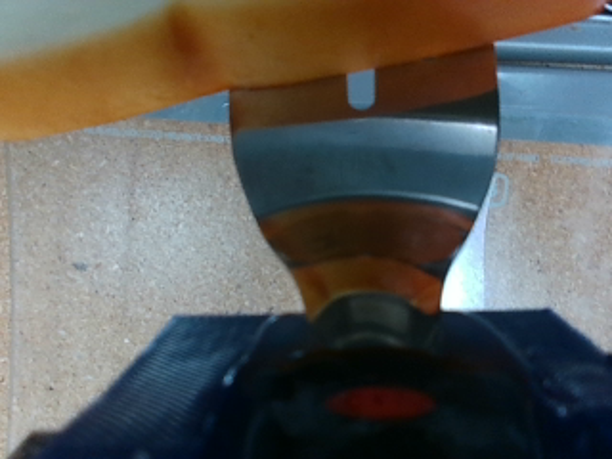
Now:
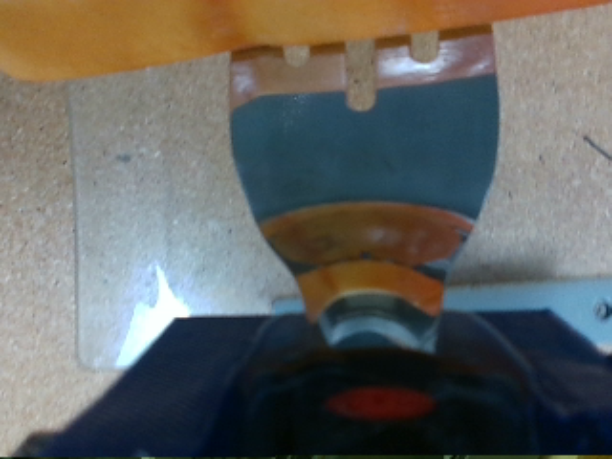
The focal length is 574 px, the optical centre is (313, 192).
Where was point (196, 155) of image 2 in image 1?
[155, 274]
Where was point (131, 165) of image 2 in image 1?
[87, 273]
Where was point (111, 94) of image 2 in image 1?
[74, 195]
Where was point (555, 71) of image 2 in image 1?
[543, 248]
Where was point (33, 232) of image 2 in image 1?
out of view
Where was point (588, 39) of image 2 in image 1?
[584, 218]
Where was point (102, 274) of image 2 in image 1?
[47, 380]
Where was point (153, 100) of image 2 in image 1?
[118, 209]
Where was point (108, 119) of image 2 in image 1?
[67, 221]
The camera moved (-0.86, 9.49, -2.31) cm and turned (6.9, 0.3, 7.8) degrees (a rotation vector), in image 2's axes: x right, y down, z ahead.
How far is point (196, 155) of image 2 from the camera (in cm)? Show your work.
Match in image 1: (155, 274)
Lens distortion: small
With the camera's turn undone = (155, 274) rotated by (-6.9, -0.3, -7.8) degrees = (165, 368)
Disparity in y = 368 - 155 = 213 px
Pixels from centre = 368 - 192 = 176 px
Depth = (focal length × move down - pixels from centre × move ahead) / disparity = (574 × 9.49 - 176 × (-2.31)) / 213 = (5447.26 - (-406.56)) / 213 = 5853.82 / 213 = 27.5 cm
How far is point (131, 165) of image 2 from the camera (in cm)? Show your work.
Match in image 1: (87, 273)
Lens distortion: small
With the camera's turn undone = (87, 273) rotated by (-6.9, -0.3, -7.8) degrees = (95, 377)
Disparity in y = 377 - 165 = 212 px
Pixels from centre = 377 - 192 = 185 px
Depth = (focal length × move down - pixels from centre × move ahead) / disparity = (574 × 9.49 - 185 × (-2.31)) / 212 = (5447.26 - (-427.35)) / 212 = 5874.61 / 212 = 27.7 cm
